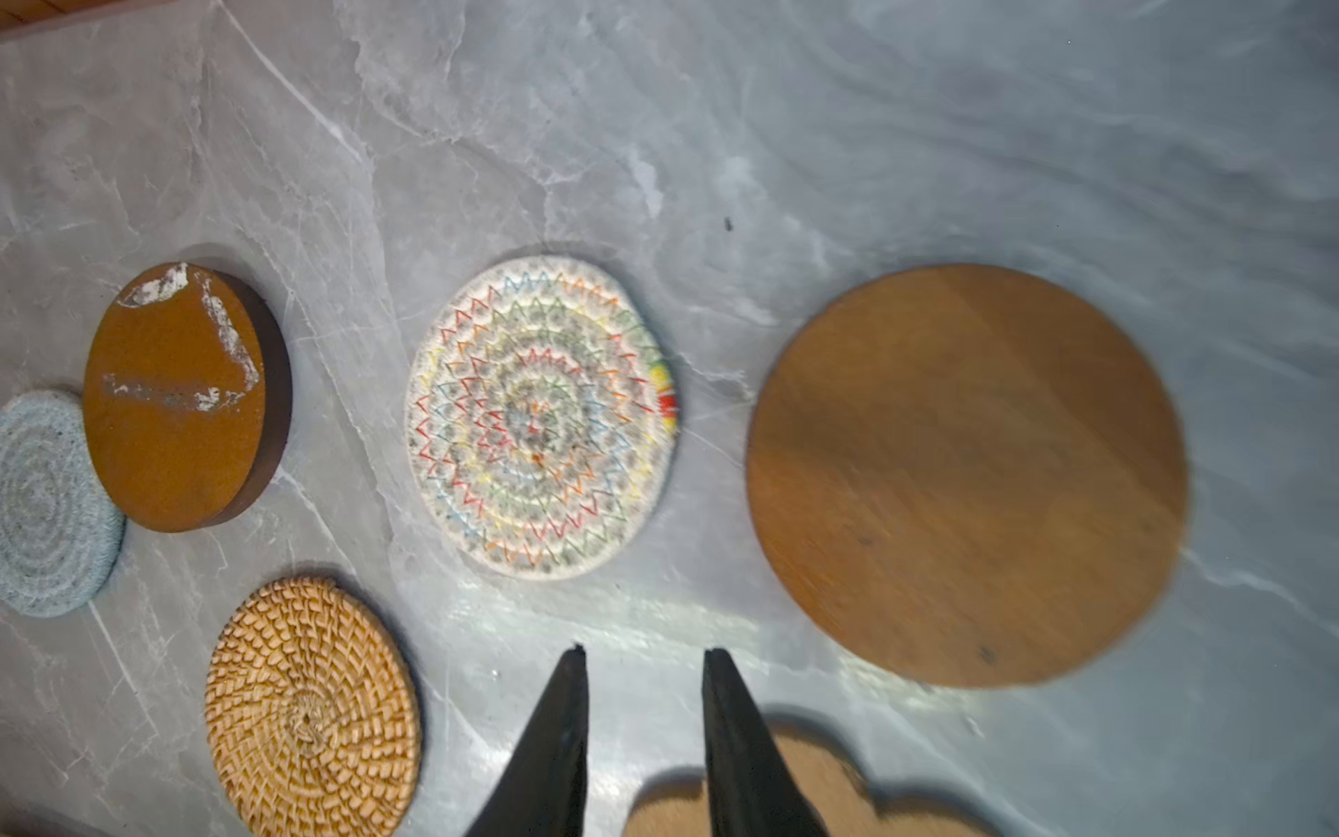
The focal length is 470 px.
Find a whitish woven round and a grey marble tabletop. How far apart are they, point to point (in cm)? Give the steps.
Whitish woven round: pixel (539, 417), depth ≈ 17.2 cm
Grey marble tabletop: pixel (942, 145), depth ≈ 14.2 cm
Gap in the image plane ≈ 15.1 cm
Depth gap = 17.2 - 14.2 = 3.0 cm
Total distance = √(gap in the image plane² + depth gap²) = √(15.1² + 3.0²) = 15.4 cm
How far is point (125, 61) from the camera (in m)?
0.230
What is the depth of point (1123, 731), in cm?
13.0
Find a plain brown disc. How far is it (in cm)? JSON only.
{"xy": [968, 475], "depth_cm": 13.2}
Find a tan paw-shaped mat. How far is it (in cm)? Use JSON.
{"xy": [855, 804], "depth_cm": 14.1}
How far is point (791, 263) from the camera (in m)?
0.153
